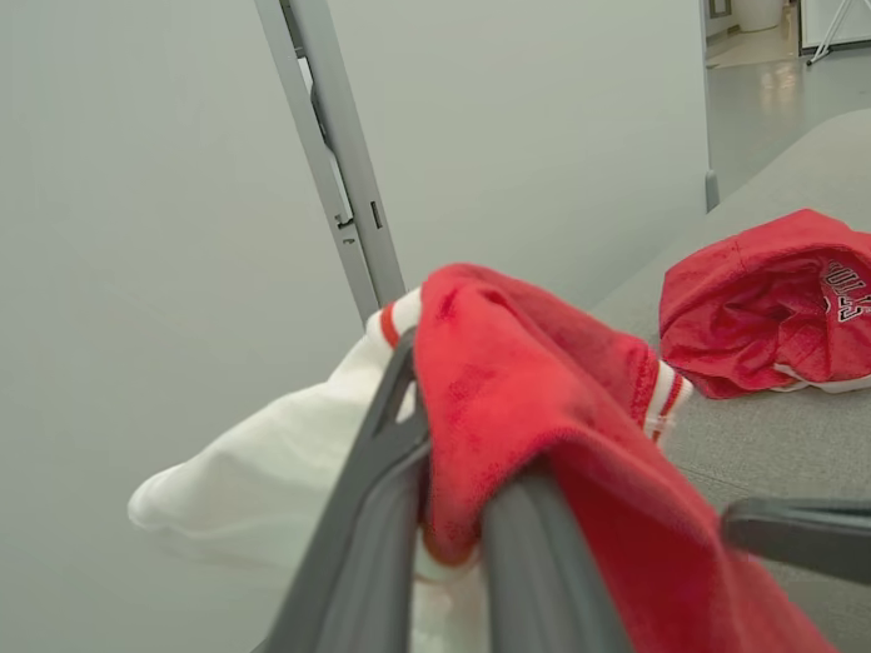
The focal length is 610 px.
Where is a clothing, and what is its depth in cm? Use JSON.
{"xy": [792, 308], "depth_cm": 46.4}
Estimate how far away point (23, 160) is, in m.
0.497
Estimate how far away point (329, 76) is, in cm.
69.5
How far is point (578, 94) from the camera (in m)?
1.015
